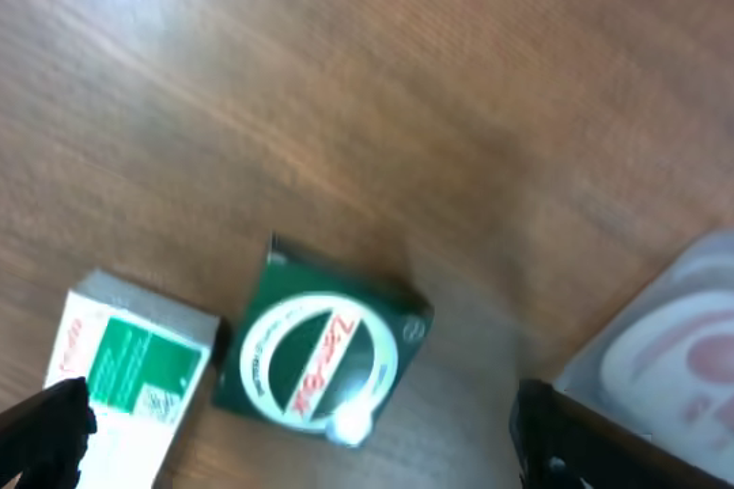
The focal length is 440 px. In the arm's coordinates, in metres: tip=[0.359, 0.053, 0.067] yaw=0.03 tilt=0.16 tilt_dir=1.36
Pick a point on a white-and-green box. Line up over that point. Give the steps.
White-and-green box: pixel (129, 367)
Where the gripper would land: (295, 298)
Error right in the image ~ -0.057 m
Error up in the image ~ -0.025 m
Image right, in the arm's axes = (cos(yaw), sin(yaw)) = (cos(0.03), sin(0.03)) = (1.000, 0.030)
Image up, in the arm's axes = (-sin(yaw), cos(yaw)) = (-0.030, 1.000)
Move = error right * image right + error up * image up = -0.057 * (1.000, 0.030) + (-0.025) * (-0.030, 1.000) = (-0.056, -0.027) m
New position = tip + move = (0.359, 0.053) + (-0.056, -0.027) = (0.303, 0.026) m
Distance to move = sqrt((-0.056)**2 + (-0.027)**2) = 0.062 m
Already lined up (within 0.02 m)? 0.062 >= 0.02, so no
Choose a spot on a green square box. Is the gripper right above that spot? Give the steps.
Green square box: pixel (321, 356)
Where the gripper would land: (295, 298)
Error right in the image ~ 0.009 m
Error up in the image ~ -0.022 m
Image right, in the arm's axes = (cos(yaw), sin(yaw)) = (cos(0.03), sin(0.03)) = (1.000, 0.030)
Image up, in the arm's axes = (-sin(yaw), cos(yaw)) = (-0.030, 1.000)
Move = error right * image right + error up * image up = 0.009 * (1.000, 0.030) + (-0.022) * (-0.030, 1.000) = (0.010, -0.022) m
New position = tip + move = (0.359, 0.053) + (0.010, -0.022) = (0.369, 0.031) m
Distance to move = sqrt(0.010**2 + (-0.022)**2) = 0.024 m
Lined up (within 0.02 m)? 0.024 >= 0.02, so no
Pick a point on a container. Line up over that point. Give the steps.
Container: pixel (670, 367)
Where the gripper would land: (295, 298)
Error right in the image ~ 0.129 m
Error up in the image ~ -0.024 m
Image right, in the arm's axes = (cos(yaw), sin(yaw)) = (cos(0.03), sin(0.03)) = (1.000, 0.030)
Image up, in the arm's axes = (-sin(yaw), cos(yaw)) = (-0.030, 1.000)
Move = error right * image right + error up * image up = 0.129 * (1.000, 0.030) + (-0.024) * (-0.030, 1.000) = (0.130, -0.020) m
New position = tip + move = (0.359, 0.053) + (0.130, -0.020) = (0.489, 0.033) m
Distance to move = sqrt(0.130**2 + (-0.020)**2) = 0.132 m
Already lined up (within 0.02 m)? 0.132 >= 0.02, so no
